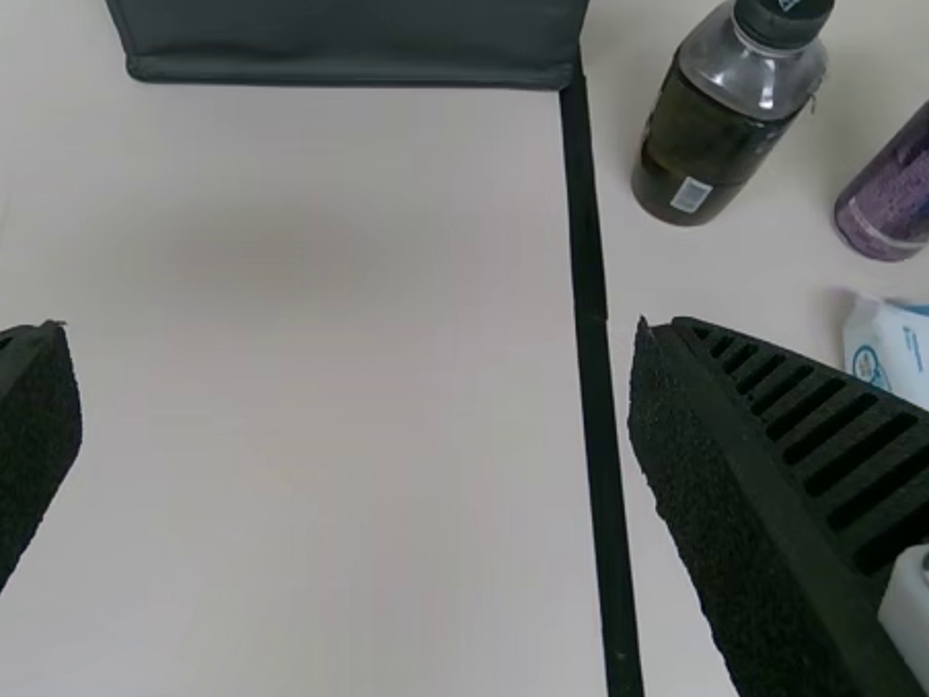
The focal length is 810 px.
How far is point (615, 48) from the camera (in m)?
0.570
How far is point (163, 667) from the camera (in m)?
0.394
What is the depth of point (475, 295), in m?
0.485
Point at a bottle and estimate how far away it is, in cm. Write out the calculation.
Pixel: (747, 70)
Edges: (679, 50), (784, 129)
Apparent size = √((784 − 679)² + (129 − 50)²) = 131 px
Real size ≈ 6.7 cm
Distance from the camera = focal length × real size ÷ apparent size = 810 × 6.7 ÷ 131 = 41.4 cm
